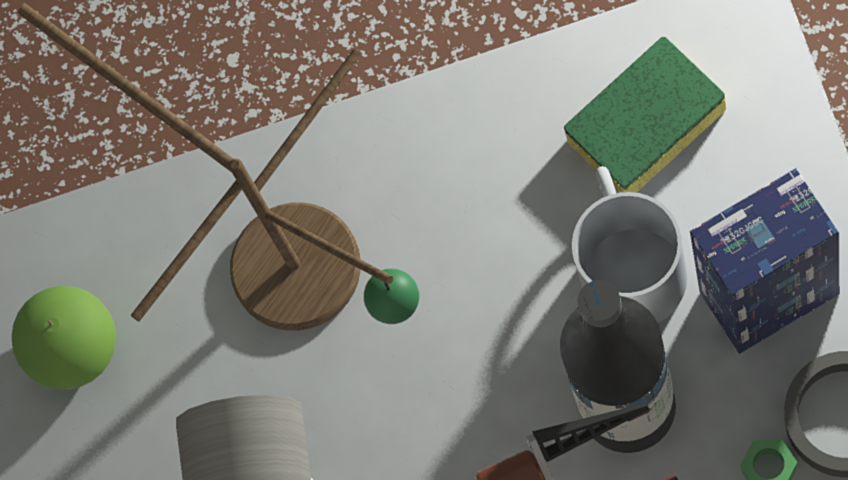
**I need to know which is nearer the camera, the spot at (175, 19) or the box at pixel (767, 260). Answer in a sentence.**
Measured from the camera, the closer of the spot at (175, 19) and the box at pixel (767, 260) is the box at pixel (767, 260).

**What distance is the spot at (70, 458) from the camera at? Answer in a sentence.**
The estimated depth of the spot at (70, 458) from the camera is 2.45m.

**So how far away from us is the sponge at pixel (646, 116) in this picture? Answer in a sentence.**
The distance between the lens and the sponge at pixel (646, 116) is 2.44m.

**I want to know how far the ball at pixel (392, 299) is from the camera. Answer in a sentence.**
Looking through the camera, the ball at pixel (392, 299) is about 2.27m away.

